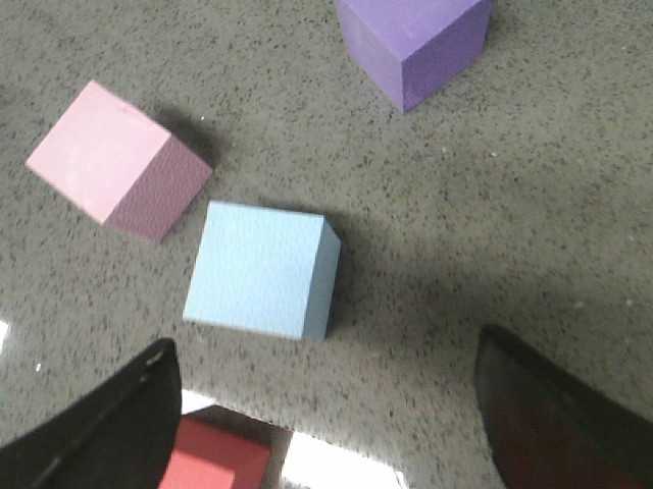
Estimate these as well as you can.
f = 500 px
1. What does the arm have to do, in the gripper's frame, to bring its fingertips to the purple cube at pixel <411, 45>? In cm, please.
Right by 4.0 cm, up by 7.0 cm and forward by 17.3 cm
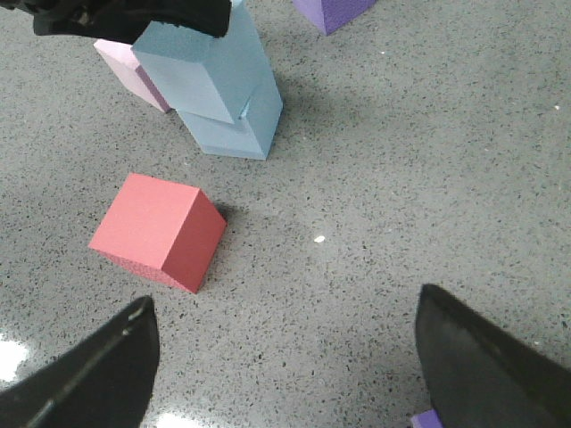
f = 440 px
2. What does the arm have to do, in the gripper's frame, to bring its fingertips to the purple cube at pixel <327, 15>? In cm, please.
Right by 3.6 cm, up by 9.1 cm and forward by 35.0 cm
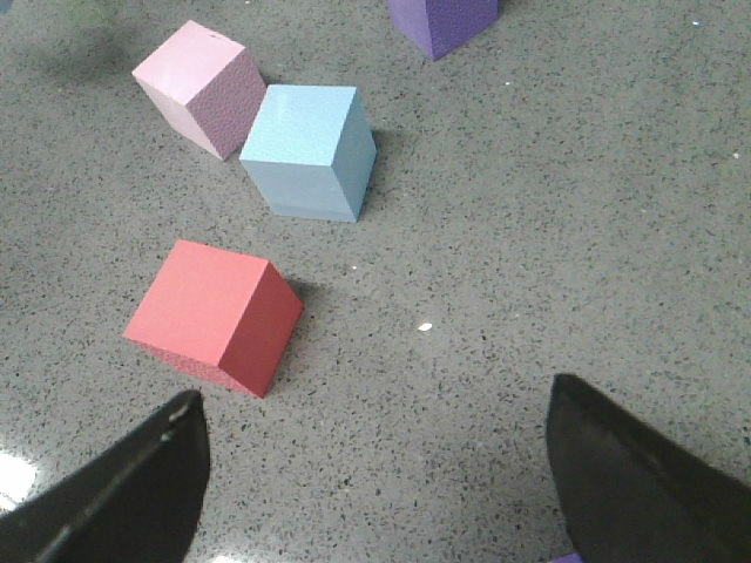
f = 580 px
3. What does the arm have to do, in the gripper's frame, to bring its fingertips to the purple cube at pixel <439, 24>? In cm, please.
Right by 4.2 cm, up by 8.8 cm and forward by 34.9 cm
